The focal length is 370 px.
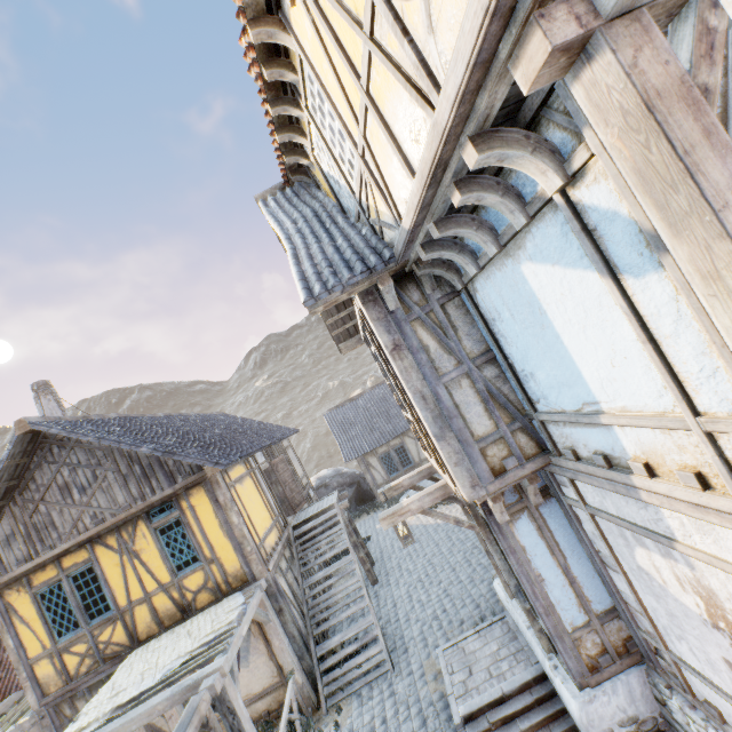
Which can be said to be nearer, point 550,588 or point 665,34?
point 665,34

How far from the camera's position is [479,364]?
15.0ft

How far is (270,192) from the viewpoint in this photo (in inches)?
271

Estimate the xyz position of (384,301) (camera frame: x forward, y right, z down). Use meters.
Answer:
(4.63, 0.24, -0.82)

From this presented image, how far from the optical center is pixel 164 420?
43.2 feet

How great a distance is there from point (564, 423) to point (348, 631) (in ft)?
28.0

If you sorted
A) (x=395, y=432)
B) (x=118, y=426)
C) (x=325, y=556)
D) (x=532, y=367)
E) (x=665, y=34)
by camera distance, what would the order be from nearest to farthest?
(x=665, y=34)
(x=532, y=367)
(x=118, y=426)
(x=325, y=556)
(x=395, y=432)

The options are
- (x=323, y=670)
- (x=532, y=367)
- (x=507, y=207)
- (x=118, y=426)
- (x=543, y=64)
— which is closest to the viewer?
(x=543, y=64)

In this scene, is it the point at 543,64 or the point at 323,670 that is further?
the point at 323,670

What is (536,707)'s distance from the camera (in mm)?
5441

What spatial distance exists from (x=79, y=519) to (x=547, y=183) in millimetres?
11294

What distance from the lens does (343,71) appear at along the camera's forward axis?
3.25 m

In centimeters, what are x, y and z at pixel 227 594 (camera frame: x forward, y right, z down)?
(895, -340, 558)

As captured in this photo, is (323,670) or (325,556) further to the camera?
(325,556)

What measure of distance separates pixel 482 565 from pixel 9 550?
38.8 ft

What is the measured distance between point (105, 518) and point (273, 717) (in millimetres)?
6193

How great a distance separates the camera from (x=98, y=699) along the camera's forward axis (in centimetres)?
687

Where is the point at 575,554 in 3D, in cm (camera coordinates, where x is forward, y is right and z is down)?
(496, 285, 255)

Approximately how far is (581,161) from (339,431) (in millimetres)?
20146

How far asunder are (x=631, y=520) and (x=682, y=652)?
1.75 m

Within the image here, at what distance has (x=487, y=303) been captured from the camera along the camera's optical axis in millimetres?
4125

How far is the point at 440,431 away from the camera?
15.0 feet

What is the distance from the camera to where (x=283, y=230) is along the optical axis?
5.74 metres
